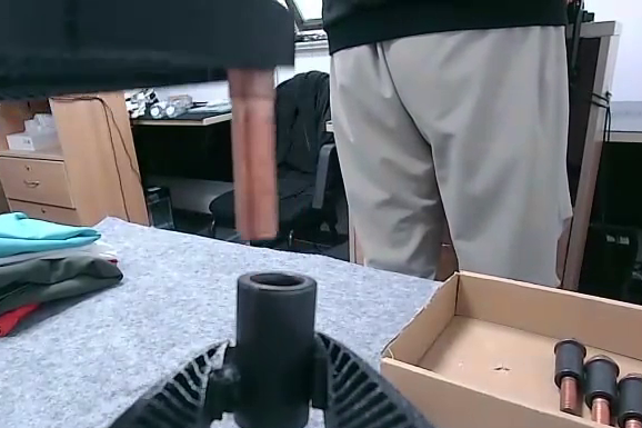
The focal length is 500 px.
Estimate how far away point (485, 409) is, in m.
0.289
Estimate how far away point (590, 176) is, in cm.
112.6
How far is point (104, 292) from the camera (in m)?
0.489
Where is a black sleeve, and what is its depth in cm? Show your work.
Location: (276, 350)
Edges: (234, 352), (314, 355)
Size in the image = √((314 − 234)² + (355 − 352)²) = 80 px
Physical size ≈ 1.9 cm
Depth = focal length × physical size / size in the image = 500 × 1.9 / 80 = 11.9 cm
